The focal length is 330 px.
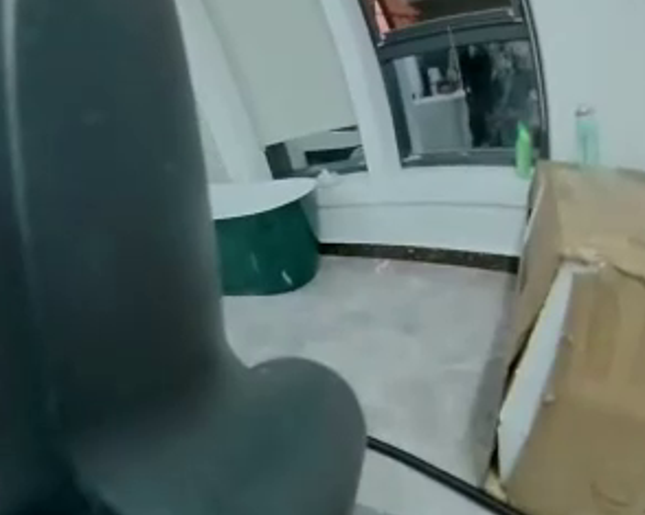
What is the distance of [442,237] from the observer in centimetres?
182.0

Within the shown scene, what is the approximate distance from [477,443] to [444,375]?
295 mm

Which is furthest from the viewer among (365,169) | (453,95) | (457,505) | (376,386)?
(365,169)

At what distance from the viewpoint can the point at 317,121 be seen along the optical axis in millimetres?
1991

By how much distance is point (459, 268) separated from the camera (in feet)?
5.98

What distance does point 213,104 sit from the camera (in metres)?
2.06

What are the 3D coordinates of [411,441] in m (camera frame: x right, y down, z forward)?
(0.308, 0.545, 0.971)

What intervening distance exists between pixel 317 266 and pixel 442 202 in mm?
749

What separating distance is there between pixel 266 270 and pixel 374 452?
1133 millimetres

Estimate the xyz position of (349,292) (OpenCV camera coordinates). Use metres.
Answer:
(0.145, 0.179, 1.796)

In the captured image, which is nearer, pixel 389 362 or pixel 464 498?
pixel 464 498

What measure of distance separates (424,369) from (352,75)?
1358 millimetres

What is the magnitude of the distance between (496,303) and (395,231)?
2.145 feet

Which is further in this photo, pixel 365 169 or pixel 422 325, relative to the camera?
pixel 365 169

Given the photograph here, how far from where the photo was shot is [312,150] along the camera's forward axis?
89.18 inches

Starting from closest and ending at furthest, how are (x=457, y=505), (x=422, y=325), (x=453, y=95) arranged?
(x=457, y=505) < (x=422, y=325) < (x=453, y=95)

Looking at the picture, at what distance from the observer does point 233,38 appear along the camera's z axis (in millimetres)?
1925

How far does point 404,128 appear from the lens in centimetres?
192.7

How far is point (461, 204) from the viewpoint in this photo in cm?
169.5

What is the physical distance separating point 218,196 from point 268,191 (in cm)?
37.1

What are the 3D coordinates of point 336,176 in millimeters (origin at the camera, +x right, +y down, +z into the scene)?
(93, -475, 2058)

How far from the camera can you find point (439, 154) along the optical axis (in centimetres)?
191.6

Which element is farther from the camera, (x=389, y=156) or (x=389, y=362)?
(x=389, y=156)
